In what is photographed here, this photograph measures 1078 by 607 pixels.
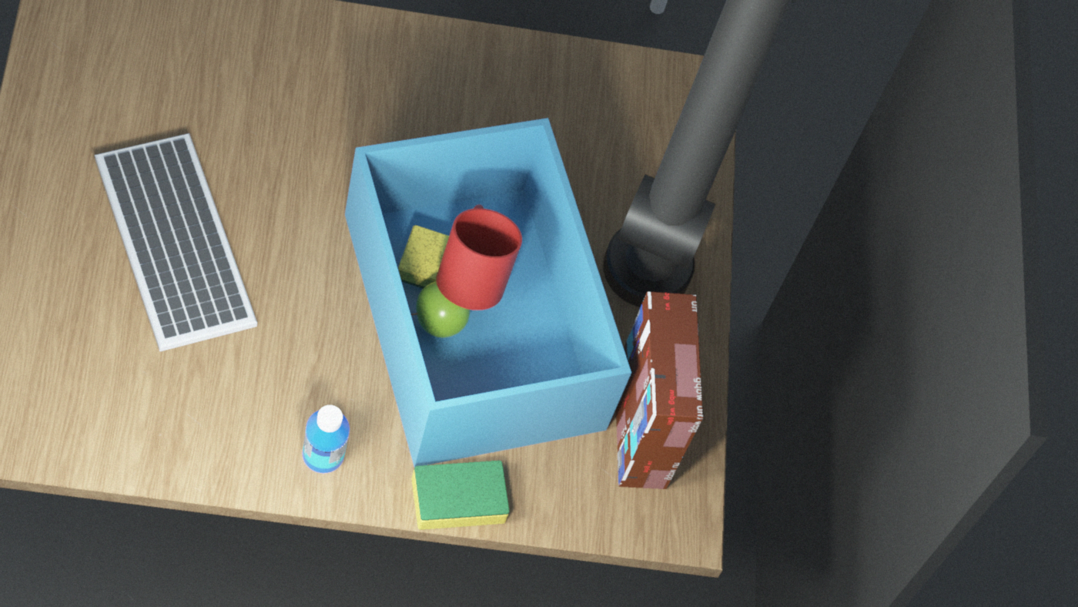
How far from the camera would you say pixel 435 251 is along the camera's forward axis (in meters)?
2.99

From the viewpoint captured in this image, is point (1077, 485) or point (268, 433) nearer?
point (268, 433)

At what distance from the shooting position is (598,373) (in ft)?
9.15

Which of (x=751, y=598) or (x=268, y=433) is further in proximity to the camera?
(x=751, y=598)

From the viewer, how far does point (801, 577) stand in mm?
3417

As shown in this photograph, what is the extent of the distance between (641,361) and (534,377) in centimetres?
20.6

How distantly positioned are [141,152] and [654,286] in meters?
0.71

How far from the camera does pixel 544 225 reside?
9.926 feet

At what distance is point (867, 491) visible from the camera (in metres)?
3.10

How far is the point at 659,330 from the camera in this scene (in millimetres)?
2776

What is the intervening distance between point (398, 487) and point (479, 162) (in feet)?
1.48

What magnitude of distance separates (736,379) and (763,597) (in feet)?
1.40

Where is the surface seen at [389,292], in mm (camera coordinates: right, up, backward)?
(-189, 14, -2842)

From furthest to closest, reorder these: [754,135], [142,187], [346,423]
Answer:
[754,135] > [142,187] > [346,423]

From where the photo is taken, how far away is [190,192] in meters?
3.00

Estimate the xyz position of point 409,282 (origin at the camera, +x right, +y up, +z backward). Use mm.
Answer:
(-172, 28, -2994)

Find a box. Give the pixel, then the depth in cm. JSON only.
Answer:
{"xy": [659, 391], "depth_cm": 273.6}

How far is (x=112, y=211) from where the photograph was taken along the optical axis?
298.3 cm

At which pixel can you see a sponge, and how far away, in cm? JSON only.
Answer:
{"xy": [460, 494], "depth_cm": 283.0}
